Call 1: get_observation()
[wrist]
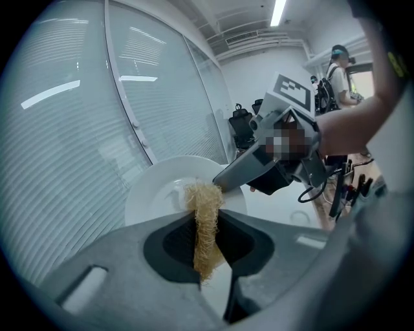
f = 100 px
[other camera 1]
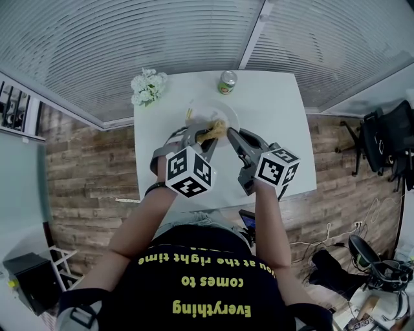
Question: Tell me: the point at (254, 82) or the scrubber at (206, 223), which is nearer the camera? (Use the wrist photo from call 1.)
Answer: That's the scrubber at (206, 223).

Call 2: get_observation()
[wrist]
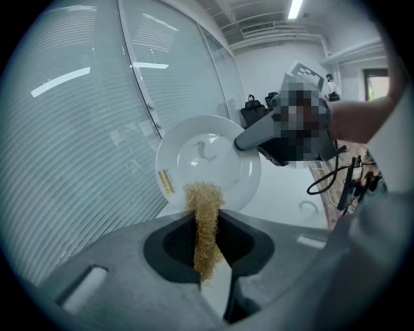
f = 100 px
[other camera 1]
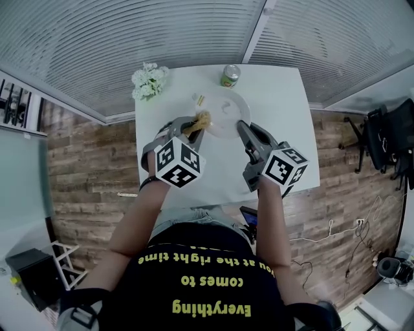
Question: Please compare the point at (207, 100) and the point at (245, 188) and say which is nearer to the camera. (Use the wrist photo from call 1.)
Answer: The point at (245, 188) is nearer.

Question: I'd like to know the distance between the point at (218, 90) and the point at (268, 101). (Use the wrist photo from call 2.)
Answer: About 229.7 cm, straight-line.

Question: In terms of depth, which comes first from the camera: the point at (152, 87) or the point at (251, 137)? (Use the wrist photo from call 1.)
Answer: Going with the point at (152, 87).

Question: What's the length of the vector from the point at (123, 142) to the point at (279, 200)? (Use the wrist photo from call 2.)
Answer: My estimate is 60.4 cm.

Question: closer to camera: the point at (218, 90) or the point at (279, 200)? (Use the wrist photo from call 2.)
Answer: Looks like the point at (279, 200).

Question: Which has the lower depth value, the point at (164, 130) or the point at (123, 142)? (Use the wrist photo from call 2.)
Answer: the point at (123, 142)

